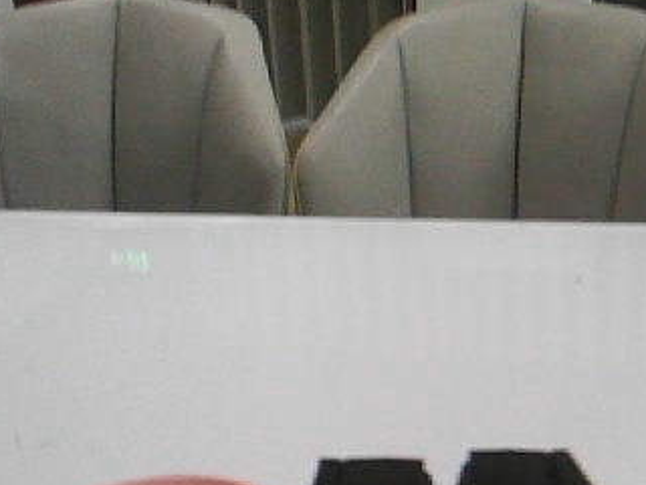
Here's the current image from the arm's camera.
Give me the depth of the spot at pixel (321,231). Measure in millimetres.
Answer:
About 901 millimetres.
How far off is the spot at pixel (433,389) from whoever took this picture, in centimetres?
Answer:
Approximately 61.4 centimetres.
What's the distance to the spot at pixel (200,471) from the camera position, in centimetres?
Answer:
Depth: 54.9 centimetres.
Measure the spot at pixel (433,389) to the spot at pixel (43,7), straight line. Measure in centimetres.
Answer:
Straight line: 88.5 centimetres.
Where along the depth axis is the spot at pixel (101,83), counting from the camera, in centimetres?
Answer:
Somewhere near 129.1 centimetres.
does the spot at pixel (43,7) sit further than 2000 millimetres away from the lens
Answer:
no
